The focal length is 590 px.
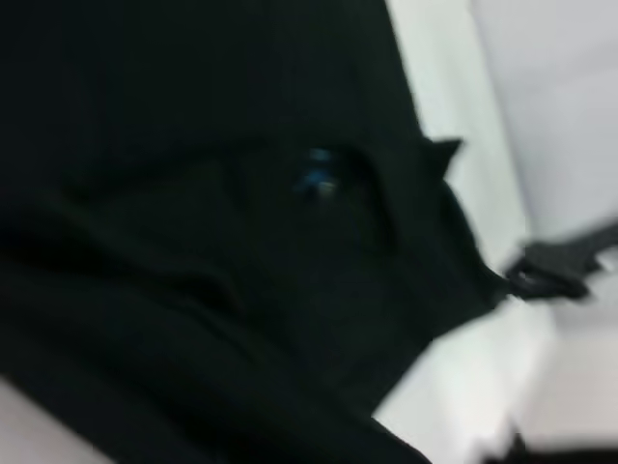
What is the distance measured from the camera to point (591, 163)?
786 mm

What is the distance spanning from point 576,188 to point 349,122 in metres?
0.512

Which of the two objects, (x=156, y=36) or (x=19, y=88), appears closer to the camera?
(x=19, y=88)

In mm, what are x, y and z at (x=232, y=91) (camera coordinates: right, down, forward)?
(-37, -76, 312)

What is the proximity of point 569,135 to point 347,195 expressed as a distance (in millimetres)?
529

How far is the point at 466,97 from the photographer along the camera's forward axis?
0.686 meters

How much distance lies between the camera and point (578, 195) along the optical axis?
2.638 feet

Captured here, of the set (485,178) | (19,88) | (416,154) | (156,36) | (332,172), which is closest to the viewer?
(19,88)

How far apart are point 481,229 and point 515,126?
0.273 m

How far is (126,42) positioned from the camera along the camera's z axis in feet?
0.839

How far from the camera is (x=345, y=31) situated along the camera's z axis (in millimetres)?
448

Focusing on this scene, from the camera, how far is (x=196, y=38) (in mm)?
297

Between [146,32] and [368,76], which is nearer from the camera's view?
[146,32]

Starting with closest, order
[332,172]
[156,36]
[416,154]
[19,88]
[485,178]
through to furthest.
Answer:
[19,88] < [156,36] < [332,172] < [416,154] < [485,178]

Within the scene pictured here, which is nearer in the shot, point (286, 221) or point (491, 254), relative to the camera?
point (286, 221)

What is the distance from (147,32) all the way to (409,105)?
307 mm

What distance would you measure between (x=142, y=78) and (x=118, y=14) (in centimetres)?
2.9

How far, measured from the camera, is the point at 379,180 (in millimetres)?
428

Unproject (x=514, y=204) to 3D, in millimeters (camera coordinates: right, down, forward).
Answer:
(272, -39, 759)

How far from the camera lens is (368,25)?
0.488m

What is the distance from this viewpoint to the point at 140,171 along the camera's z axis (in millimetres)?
246

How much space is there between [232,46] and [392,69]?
0.228m

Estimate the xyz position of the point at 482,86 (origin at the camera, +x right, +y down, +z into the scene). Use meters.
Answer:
(0.230, -0.190, 0.758)
